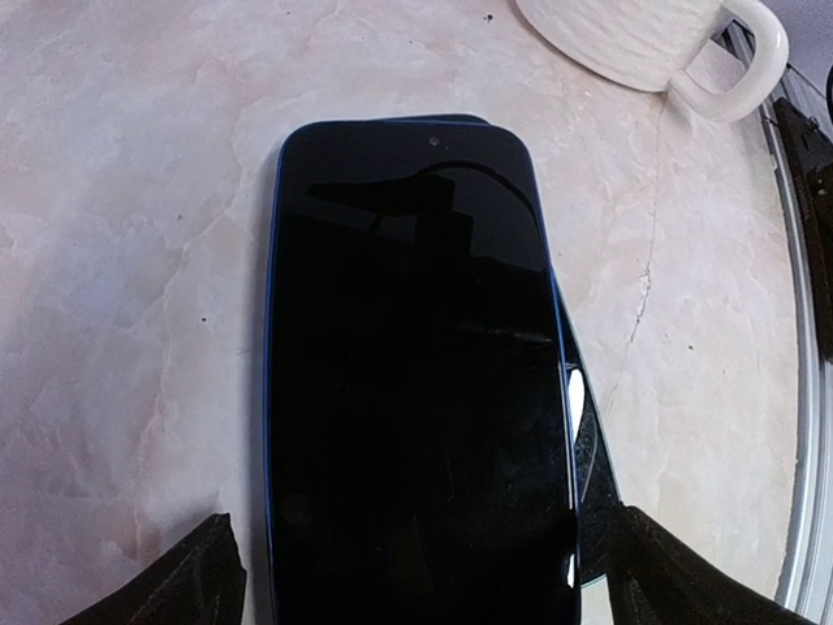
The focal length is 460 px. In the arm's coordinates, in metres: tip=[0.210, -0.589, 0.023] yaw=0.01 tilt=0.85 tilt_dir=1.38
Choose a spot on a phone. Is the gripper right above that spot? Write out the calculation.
Phone: at (421, 481)
Going straight down, the gripper lands at: (419, 538)
Error right in the picture ≈ 0.000 m
Error up in the picture ≈ 0.014 m
Picture right, in the arm's axes = (cos(yaw), sin(yaw)) = (cos(0.01), sin(0.01)) = (1.000, 0.010)
Picture up, in the arm's axes = (-sin(yaw), cos(yaw)) = (-0.010, 1.000)
Move = error right * picture right + error up * picture up = 0.000 * (1.000, 0.010) + 0.014 * (-0.010, 1.000) = (0.000, 0.014) m
Goal = tip + move = (0.210, -0.589) + (0.000, 0.014) = (0.210, -0.575) m
Distance to move = sqrt(0.000^2 + 0.014^2) = 0.014 m
Lined up (within 0.02 m)? 0.014 < 0.02, so yes
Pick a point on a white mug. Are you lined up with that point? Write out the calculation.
White mug: at (641, 44)
Going straight down, the gripper lands at: (419, 538)
Error right in the picture ≈ 0.098 m
Error up in the picture ≈ 0.178 m
Picture right, in the arm's axes = (cos(yaw), sin(yaw)) = (cos(0.01), sin(0.01)) = (1.000, 0.010)
Picture up, in the arm's axes = (-sin(yaw), cos(yaw)) = (-0.010, 1.000)
Move = error right * picture right + error up * picture up = 0.098 * (1.000, 0.010) + 0.178 * (-0.010, 1.000) = (0.096, 0.179) m
Goal = tip + move = (0.210, -0.589) + (0.096, 0.179) = (0.306, -0.410) m
Distance to move = sqrt(0.096^2 + 0.179^2) = 0.203 m
Lined up (within 0.02 m)? 0.203 >= 0.02, so no
